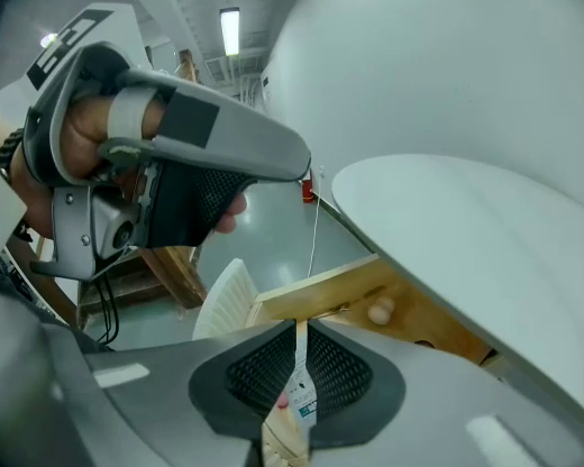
The camera sees the spot at pixel <283, 244> at a depth of 56.0 inches.
The distance from the camera to the spot at pixel <364, 339> is 2.3 inches.
From the spot at pixel <283, 244> to the spot at pixel <160, 236> it is 52.1 inches.
The image puts the spot at pixel <443, 170> at a depth of 9.0 inches.
The spot at pixel <225, 289> sits 7.4 inches from the camera.
The actual distance between the spot at pixel <335, 124> and the spot at pixel <310, 128> is close to 20.5 inches.
Between the spot at pixel <335, 124> and the spot at pixel <310, 128>, the one lying at greater depth is the spot at pixel <310, 128>.
The distance from the spot at pixel <225, 289> to the spot at pixel <364, 339> is 6.7 inches.
